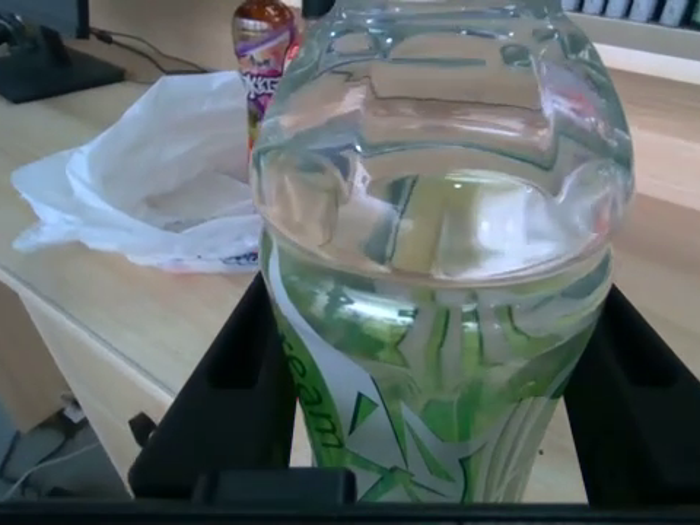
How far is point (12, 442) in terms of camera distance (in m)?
1.415

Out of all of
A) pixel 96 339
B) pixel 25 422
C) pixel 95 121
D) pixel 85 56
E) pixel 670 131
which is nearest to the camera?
pixel 96 339

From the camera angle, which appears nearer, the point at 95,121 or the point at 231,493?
the point at 231,493

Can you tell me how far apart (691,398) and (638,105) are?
549 mm

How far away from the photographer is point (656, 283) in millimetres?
425

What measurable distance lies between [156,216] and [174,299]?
0.122 meters

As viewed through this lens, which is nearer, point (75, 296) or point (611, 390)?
point (611, 390)

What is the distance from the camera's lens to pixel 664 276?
0.434 m

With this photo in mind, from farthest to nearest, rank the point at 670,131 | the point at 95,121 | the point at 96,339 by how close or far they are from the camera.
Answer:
1. the point at 95,121
2. the point at 670,131
3. the point at 96,339

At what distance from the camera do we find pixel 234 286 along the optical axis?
0.431 meters

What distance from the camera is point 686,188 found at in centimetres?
52.2

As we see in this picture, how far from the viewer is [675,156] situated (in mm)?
514

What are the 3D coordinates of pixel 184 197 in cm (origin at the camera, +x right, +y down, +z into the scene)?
(-17.5, -7.0, 53.7)

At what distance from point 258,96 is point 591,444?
0.477 meters

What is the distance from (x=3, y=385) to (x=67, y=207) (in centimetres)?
120.1

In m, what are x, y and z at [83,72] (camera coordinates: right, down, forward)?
(-0.443, -0.319, 0.854)

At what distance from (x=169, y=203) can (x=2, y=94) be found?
1.541 ft

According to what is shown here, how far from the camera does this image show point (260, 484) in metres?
0.063

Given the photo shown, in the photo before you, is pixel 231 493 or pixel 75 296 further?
pixel 75 296

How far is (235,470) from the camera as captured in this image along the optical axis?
0.211 feet

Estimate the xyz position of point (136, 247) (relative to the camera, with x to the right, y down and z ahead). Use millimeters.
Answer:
(-163, -12, 389)

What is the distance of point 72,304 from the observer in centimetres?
42.3

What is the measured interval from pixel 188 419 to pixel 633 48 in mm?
488
